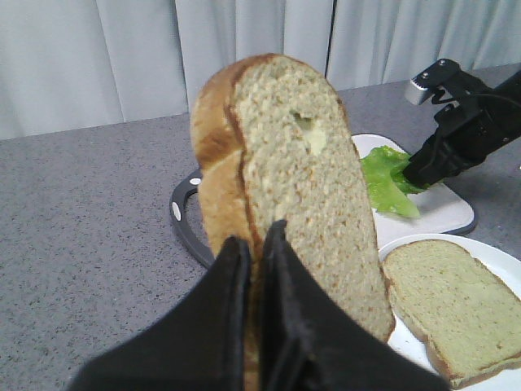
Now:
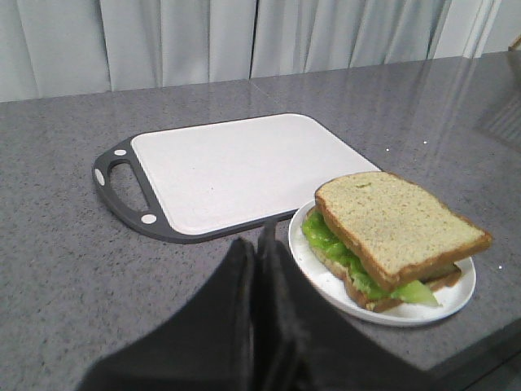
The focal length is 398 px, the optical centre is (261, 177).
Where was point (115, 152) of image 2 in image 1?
[191, 181]
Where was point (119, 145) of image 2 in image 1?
[195, 173]
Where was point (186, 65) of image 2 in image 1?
hidden
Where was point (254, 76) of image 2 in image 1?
hidden
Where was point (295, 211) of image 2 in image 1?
hidden
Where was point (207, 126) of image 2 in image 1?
hidden
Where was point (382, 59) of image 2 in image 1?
[470, 64]
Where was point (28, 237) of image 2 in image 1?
[111, 272]
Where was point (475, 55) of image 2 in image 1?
out of view
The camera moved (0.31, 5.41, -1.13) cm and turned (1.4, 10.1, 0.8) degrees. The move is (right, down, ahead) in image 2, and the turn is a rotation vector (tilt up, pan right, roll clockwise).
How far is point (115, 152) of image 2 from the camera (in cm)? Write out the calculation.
Match in image 1: (191, 181)
Lens distortion: small
With the camera's turn undone = (191, 181) rotated by (-1.4, -10.1, -0.8) degrees = (116, 193)
Parallax in y = 193 − 152 = 41 px
Pixels from centre = 193 − 177 = 16 px
Depth = (focal length × move down − pixels from centre × move ahead) / parallax = (398 × 5.41 − 16 × (-1.13)) / 41 = (2153.18 − (-18.08)) / 41 = 2171.26 / 41 = 53.0 cm
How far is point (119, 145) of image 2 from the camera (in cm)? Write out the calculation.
Match in image 1: (195, 173)
Lens distortion: small
With the camera's turn undone = (195, 173) rotated by (-1.4, -10.1, -0.8) degrees = (120, 184)
Parallax in y = 184 − 145 = 39 px
Pixels from centre = 184 − 177 = 7 px
Depth = (focal length × move down − pixels from centre × move ahead) / parallax = (398 × 5.41 − 7 × (-1.13)) / 39 = (2153.18 − (-7.91)) / 39 = 2161.09 / 39 = 55.4 cm
